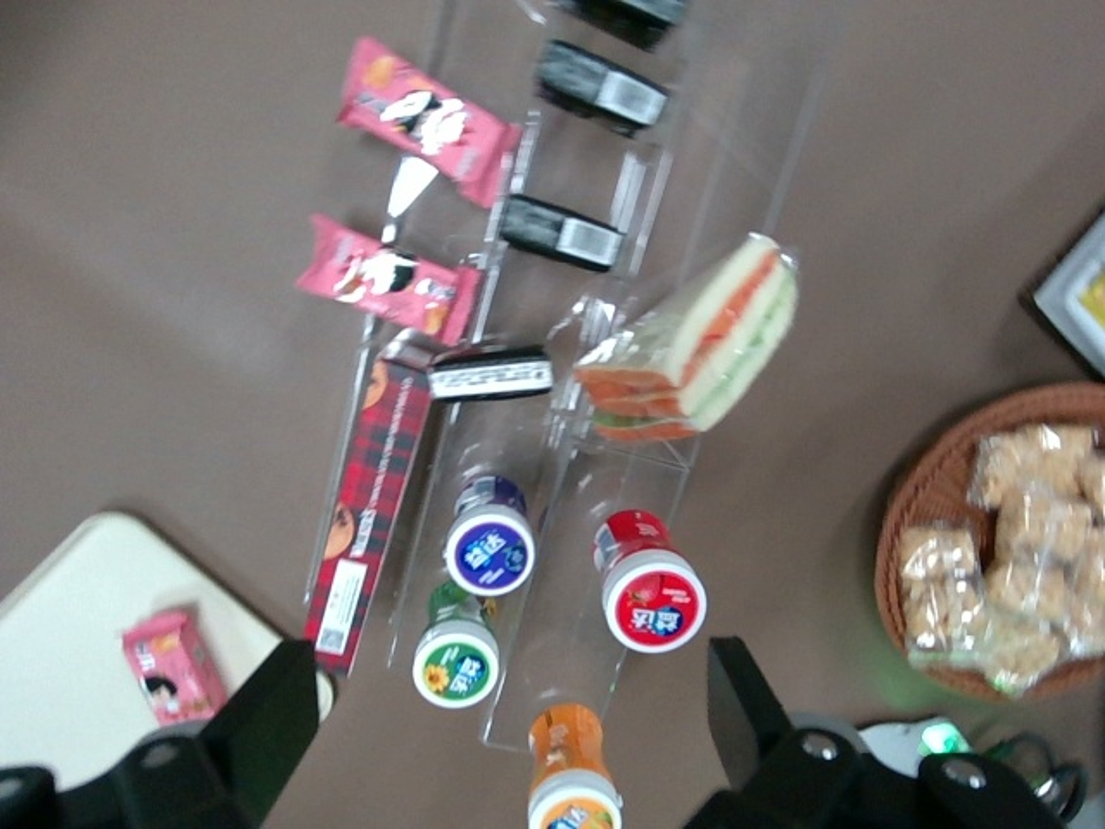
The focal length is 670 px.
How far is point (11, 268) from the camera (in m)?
0.51
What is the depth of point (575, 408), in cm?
55.4
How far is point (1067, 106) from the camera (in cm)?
53.7
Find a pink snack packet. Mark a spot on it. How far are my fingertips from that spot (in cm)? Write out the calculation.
Where the fingertips would meet: pixel (518, 644), depth ≈ 15.5 cm
Pink snack packet: pixel (392, 102), depth ≈ 43.9 cm
Forward = object depth - fingertip depth = 43.9 - 15.5 = 28.4 cm
Right of the fingertips ≈ -10.1 cm
Down from the fingertips ≈ -26.1 cm
Distance = sqrt(forward^2 + right^2 + down^2) = sqrt(28.4^2 + (-10.1)^2 + (-26.1)^2) = 39.9 cm
